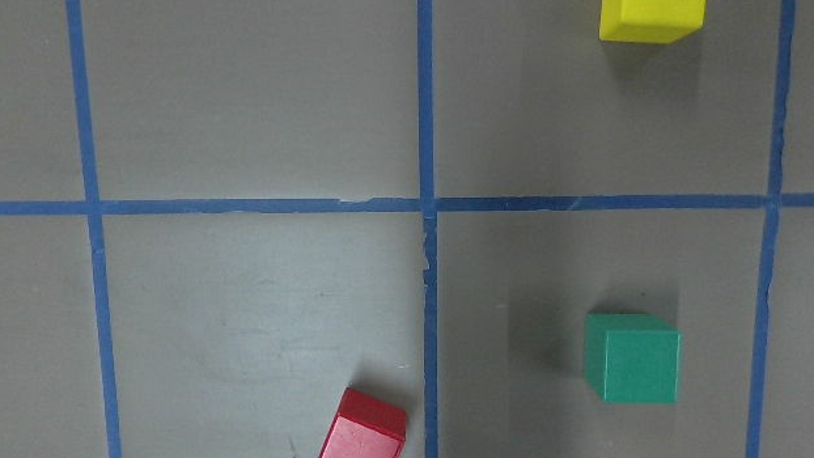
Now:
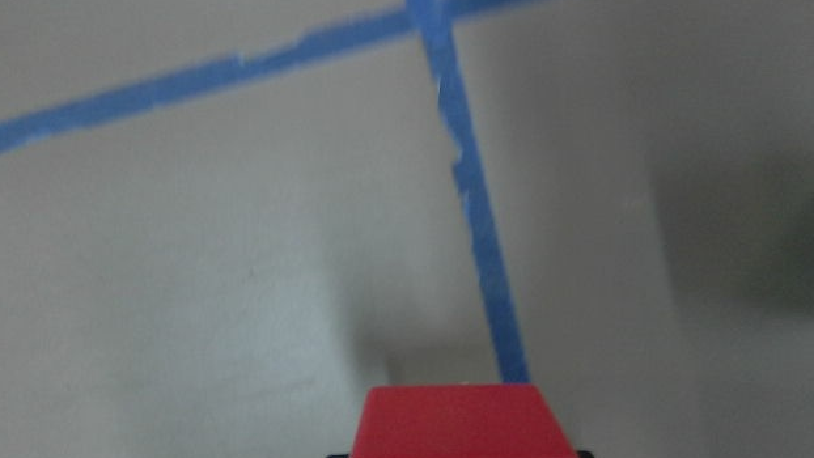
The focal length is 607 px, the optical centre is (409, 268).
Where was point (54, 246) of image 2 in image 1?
[234, 261]
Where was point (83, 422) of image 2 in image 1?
[227, 341]
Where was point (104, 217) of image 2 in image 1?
[260, 254]
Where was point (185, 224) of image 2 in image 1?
[297, 266]
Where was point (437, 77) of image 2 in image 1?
[425, 232]
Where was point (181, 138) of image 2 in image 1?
[305, 228]
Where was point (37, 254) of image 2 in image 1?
[225, 262]
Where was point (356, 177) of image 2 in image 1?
[379, 265]
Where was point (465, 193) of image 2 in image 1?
[425, 283]
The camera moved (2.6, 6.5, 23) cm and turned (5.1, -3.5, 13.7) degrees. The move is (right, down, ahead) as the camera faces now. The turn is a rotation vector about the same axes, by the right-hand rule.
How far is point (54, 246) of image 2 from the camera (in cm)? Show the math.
In image 1: (234, 261)
Lens distortion: small
With the camera's turn undone = (234, 261) rotated by (-5.1, 3.5, -13.7) degrees = (282, 351)
Disparity in x = 282 - 54 = 228 px
Pixels from centre = 282 - 409 = -127 px
Depth = (focal length × move right - pixels from centre × move ahead) / disparity = (607 × 2.6 - (-127) × 23) / 228 = (1578.2 - (-2921)) / 228 = 4499.2 / 228 = 19.7 cm
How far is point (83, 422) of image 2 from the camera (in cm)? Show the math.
In image 1: (227, 341)
Lens distortion: small
With the camera's turn undone = (227, 341) rotated by (-5.1, 3.5, -13.7) degrees = (292, 432)
Disparity in x = 292 - 83 = 209 px
Pixels from centre = 292 - 409 = -117 px
Depth = (focal length × move right - pixels from centre × move ahead) / disparity = (607 × 2.6 - (-117) × 23) / 209 = (1578.2 - (-2691)) / 209 = 4269.2 / 209 = 20.4 cm
